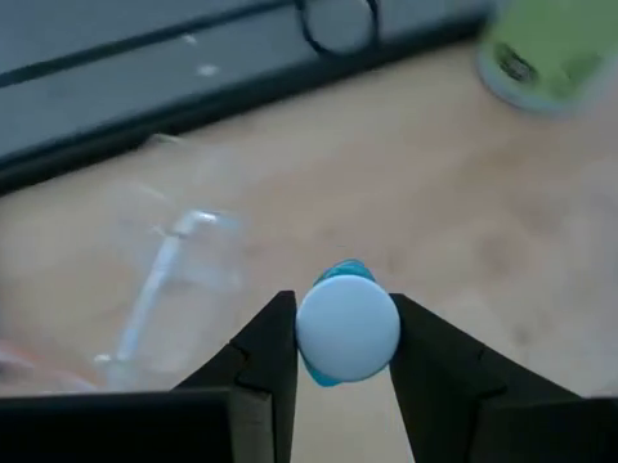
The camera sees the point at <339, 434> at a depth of 24.8 cm.
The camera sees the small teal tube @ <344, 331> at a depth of 8.8 cm.
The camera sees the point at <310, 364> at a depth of 8.9 cm.
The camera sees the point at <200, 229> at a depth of 30.0 cm.
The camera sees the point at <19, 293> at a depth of 27.4 cm.
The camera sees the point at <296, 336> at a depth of 8.7 cm.
